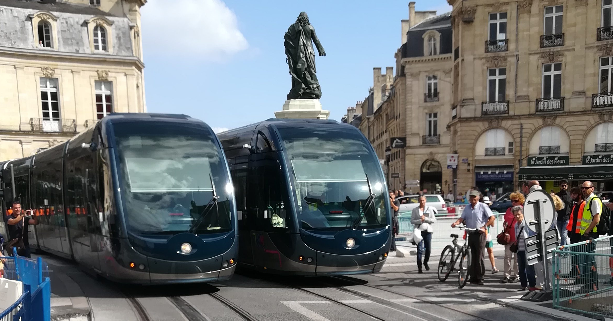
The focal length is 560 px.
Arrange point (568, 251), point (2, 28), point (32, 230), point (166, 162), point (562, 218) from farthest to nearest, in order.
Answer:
point (2, 28), point (32, 230), point (562, 218), point (166, 162), point (568, 251)

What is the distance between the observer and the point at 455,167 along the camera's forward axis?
126 feet

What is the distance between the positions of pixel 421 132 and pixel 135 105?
1037 inches

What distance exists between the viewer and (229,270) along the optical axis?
31.3 feet

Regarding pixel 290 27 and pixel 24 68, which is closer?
pixel 290 27

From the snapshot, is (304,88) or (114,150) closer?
(114,150)

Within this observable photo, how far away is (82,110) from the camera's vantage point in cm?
3605

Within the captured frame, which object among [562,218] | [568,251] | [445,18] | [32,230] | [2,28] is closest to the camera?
[568,251]

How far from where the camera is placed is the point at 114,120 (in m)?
9.61

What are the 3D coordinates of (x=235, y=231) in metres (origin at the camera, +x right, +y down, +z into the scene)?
(-1.22, 1.22, 9.57)

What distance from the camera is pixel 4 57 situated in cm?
3414

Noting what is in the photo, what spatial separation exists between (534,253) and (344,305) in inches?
128

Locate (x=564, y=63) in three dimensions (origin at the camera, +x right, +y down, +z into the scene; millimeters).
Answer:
(15833, -5936, 35116)

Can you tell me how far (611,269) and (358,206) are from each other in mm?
4066

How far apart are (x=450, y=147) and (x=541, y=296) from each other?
36.6 metres

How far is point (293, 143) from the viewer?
34.1ft

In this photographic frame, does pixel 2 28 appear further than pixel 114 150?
Yes

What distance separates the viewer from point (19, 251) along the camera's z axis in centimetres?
1197

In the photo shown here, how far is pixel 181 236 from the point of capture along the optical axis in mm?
9006

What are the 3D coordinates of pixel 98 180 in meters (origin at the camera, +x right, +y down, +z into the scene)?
(-3.59, 0.34, 9.53)

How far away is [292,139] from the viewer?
34.3ft

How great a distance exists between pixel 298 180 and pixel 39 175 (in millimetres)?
8093

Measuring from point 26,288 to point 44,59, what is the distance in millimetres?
33539
